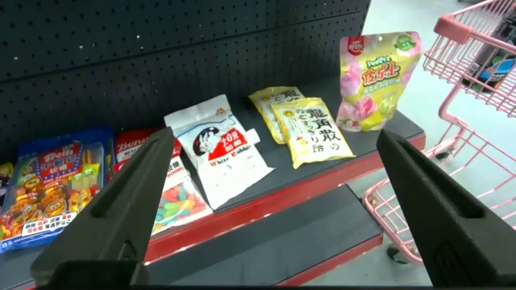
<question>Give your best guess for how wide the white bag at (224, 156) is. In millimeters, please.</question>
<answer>Best guess: 117 mm.</answer>
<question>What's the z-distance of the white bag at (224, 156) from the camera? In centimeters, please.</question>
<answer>48.6 cm or so.</answer>
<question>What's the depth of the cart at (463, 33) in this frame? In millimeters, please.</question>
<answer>About 484 mm.</answer>
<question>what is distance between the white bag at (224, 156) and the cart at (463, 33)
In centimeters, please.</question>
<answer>approx 49.6 cm</answer>
